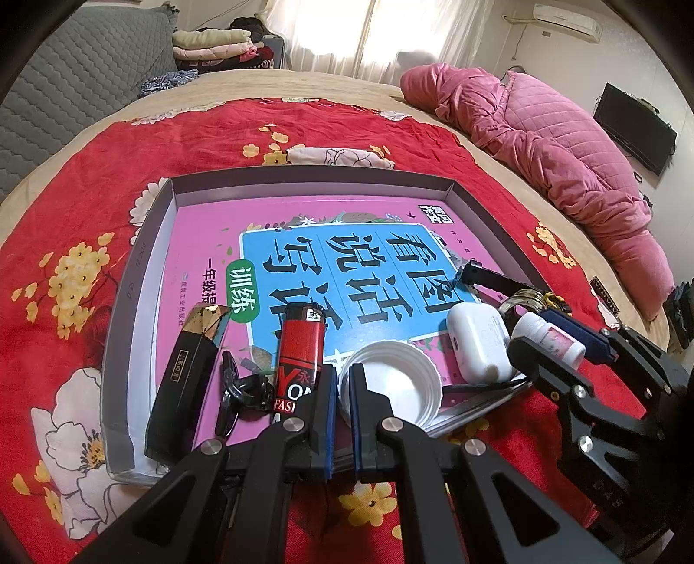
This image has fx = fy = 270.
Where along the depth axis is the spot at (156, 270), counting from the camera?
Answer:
~14.7 centimeters
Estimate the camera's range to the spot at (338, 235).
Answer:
~20.5 centimeters
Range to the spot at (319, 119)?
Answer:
~37.9 centimeters
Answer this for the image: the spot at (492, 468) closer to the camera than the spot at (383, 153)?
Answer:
Yep
